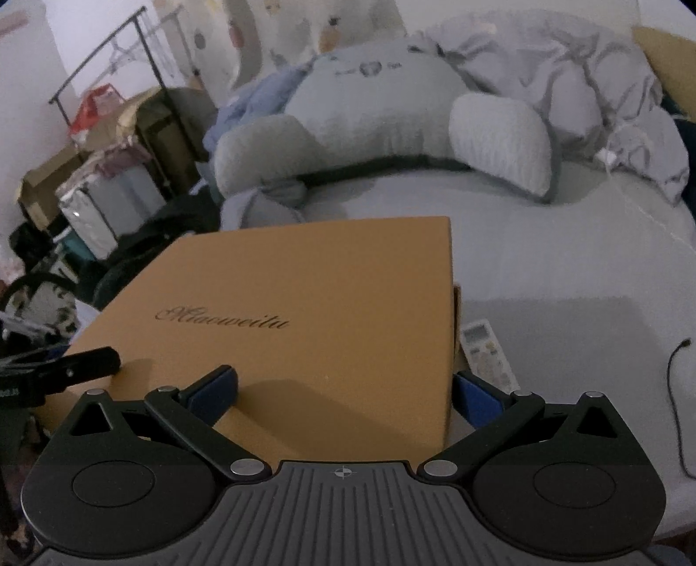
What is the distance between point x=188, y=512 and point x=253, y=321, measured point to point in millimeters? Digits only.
127

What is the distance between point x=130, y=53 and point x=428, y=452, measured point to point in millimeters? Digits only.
2025

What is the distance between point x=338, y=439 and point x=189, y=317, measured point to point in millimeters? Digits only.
117

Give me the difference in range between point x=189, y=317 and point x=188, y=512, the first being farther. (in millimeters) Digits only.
135

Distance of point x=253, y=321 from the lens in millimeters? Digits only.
165

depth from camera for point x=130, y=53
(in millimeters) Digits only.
1136

